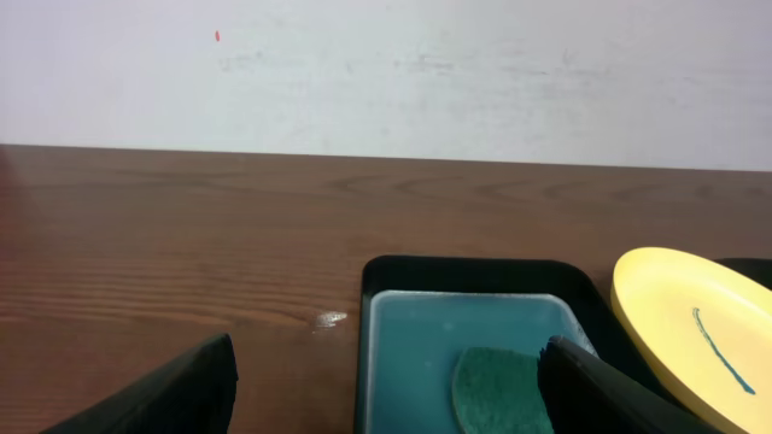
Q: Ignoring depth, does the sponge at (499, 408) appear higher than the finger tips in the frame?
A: no
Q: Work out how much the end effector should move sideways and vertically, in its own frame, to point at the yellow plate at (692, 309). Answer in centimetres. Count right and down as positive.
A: 25.0, 13.6
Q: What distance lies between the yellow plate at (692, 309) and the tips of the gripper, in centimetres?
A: 33.9
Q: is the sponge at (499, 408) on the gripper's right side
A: yes
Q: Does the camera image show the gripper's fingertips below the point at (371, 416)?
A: no
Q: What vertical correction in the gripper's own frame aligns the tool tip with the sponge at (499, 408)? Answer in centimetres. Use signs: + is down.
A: 13.5
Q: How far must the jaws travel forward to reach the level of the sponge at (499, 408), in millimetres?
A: 90
